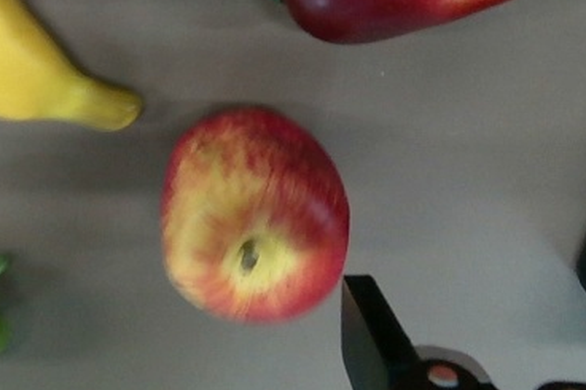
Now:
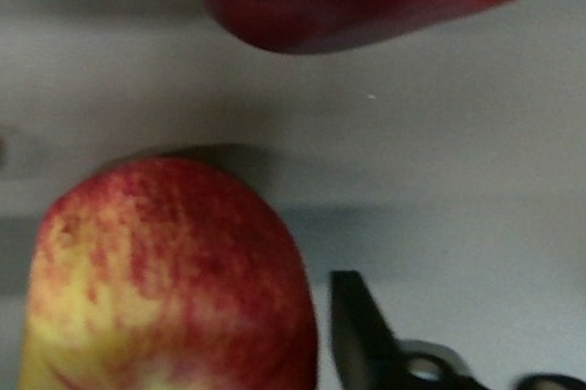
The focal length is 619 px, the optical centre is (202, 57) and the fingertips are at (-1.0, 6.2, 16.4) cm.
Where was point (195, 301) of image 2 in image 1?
[283, 181]
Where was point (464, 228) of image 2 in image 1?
[441, 163]
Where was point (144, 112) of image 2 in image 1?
[234, 79]
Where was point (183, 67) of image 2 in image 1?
[263, 50]
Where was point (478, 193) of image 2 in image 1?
[451, 140]
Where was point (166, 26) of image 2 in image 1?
[254, 24]
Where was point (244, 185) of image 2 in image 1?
[301, 127]
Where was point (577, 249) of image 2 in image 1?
[518, 180]
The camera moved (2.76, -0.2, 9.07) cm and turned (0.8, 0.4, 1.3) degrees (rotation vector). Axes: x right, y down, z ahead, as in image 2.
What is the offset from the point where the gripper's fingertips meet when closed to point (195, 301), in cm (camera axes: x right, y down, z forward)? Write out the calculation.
In image 1: (283, 181)
Lens distortion: small
Without the rotation = (283, 181) rotated by (-0.8, -0.4, -1.3) degrees = (282, 188)
Shift in y = 188 − 301 = -113 px
Pixels from centre = 188 − 57 = 131 px
Depth = (focal length × move down − pixels from centre × move ahead) ÷ shift = (619 × (-0.2) − 131 × 9.07) ÷ (-113) = (-123.8 − 1188.17) ÷ (-113) = -1311.97 ÷ (-113) = 11.6 cm
Right of the camera = (x − centre x) × depth ÷ focal length = (195 − 202) × 11.6 ÷ 619 = -0.1 cm
Down from the camera = (y − centre y) × depth ÷ focal length = (301 − 57) × 11.6 ÷ 619 = 4.6 cm
Offset = (right, down, depth) − fingertips = (-0.1, 4.6, 11.6) − (-1.0, 6.2, 16.4) = (0.9, -1.6, -4.8) cm
If I closed now, would that point be between the fingertips? no
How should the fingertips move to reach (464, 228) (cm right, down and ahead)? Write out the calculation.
In image 1: (441, 163)
Lens distortion: small
Without the rotation = (441, 163) rotated by (-0.8, -0.4, -1.3) degrees = (439, 166)
Shift in y = 166 − 228 = -62 px
Pixels from centre = 166 − 57 = 109 px
Depth = (focal length × move down − pixels from centre × move ahead) ÷ shift = (619 × (-0.2) − 109 × 9.07) ÷ (-62) = (-123.8 − 988.63) ÷ (-62) = -1112.43 ÷ (-62) = 17.9 cm
Right of the camera = (x − centre x) × depth ÷ focal length = (464 − 202) × 17.9 ÷ 619 = 7.6 cm
Down from the camera = (y − centre y) × depth ÷ focal length = (228 − 57) × 17.9 ÷ 619 = 4.9 cm
Offset = (right, down, depth) − fingertips = (7.6, 4.9, 17.9) − (-1.0, 6.2, 16.4) = (8.6, -1.3, 1.5) cm
If I closed now, would that point be between the fingertips? no
